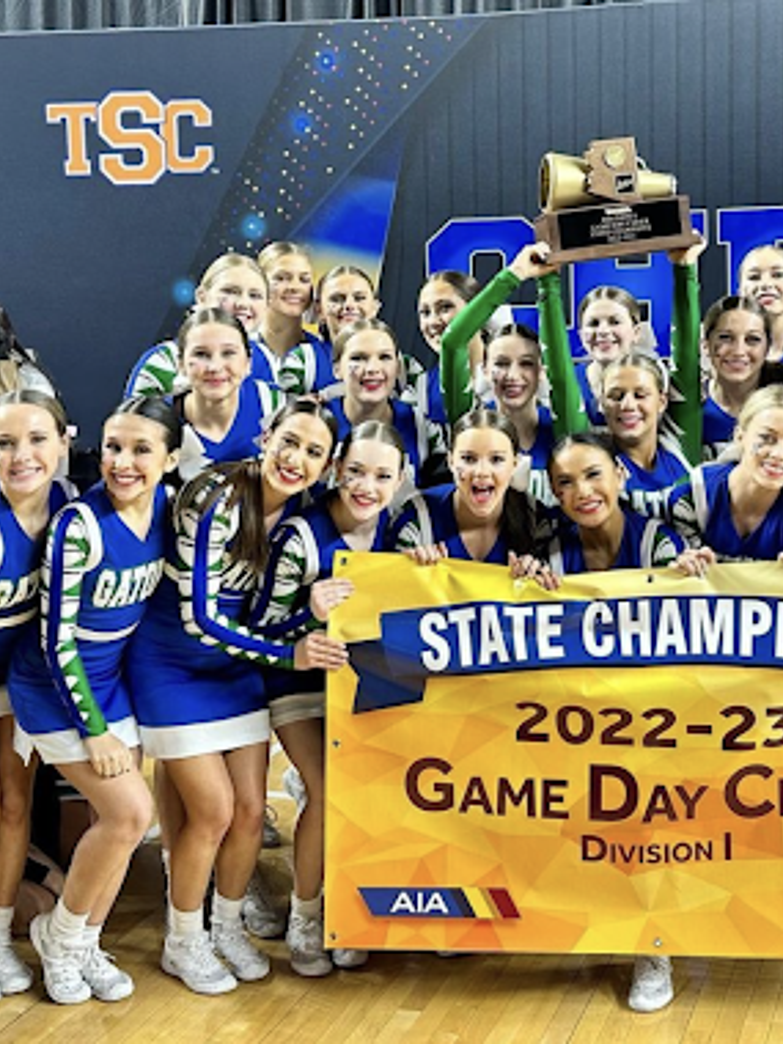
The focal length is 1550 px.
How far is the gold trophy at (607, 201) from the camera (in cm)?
347.3
